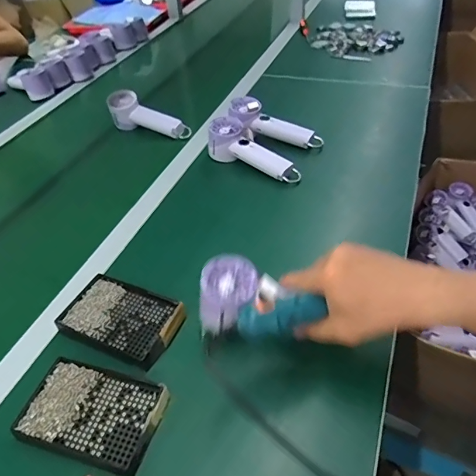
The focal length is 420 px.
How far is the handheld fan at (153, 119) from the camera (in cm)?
90.7
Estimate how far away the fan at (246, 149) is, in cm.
75.4
